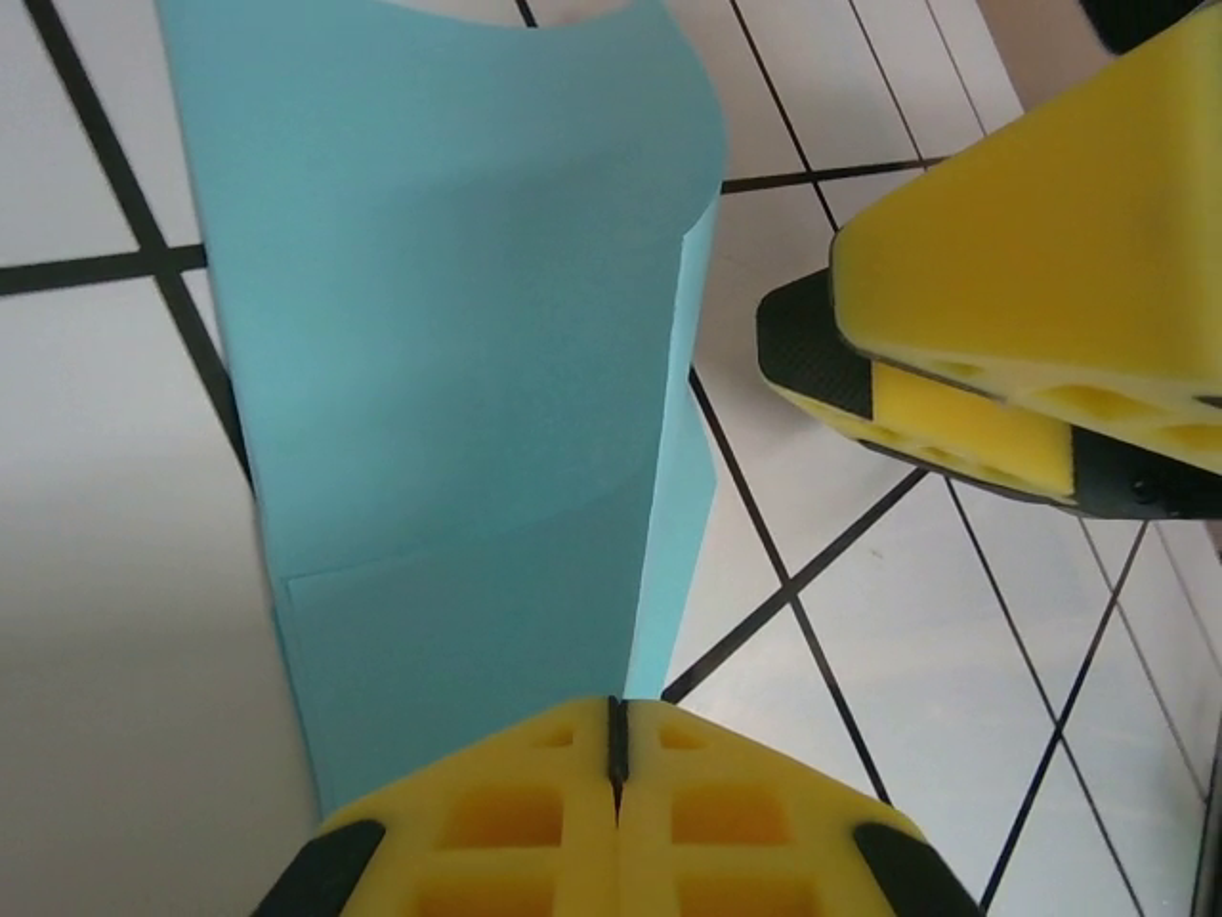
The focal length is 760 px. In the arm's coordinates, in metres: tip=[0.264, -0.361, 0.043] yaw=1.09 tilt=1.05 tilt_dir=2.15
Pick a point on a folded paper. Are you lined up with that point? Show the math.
Folded paper: pixel (457, 383)
Spot straight below the gripper: (473, 746)
Error right in the picture: about -0.009 m
Error up in the picture: about 0.061 m
Picture right, in the arm's axes = (cos(yaw), sin(yaw)) = (cos(1.09), sin(1.09)) = (0.462, 0.887)
Picture up, in the arm's axes = (-sin(yaw), cos(yaw)) = (-0.887, 0.462)
Move = error right * picture right + error up * picture up = -0.009 * (0.462, 0.887) + 0.061 * (-0.887, 0.462) = (-0.058, 0.020) m
New position = tip + move = (0.264, -0.361) + (-0.058, 0.020) = (0.206, -0.341) m
Length of the move = sqrt((-0.058)^2 + 0.020^2) = 0.061 m
Lined up (within 0.02 m)? 0.061 >= 0.02, so no
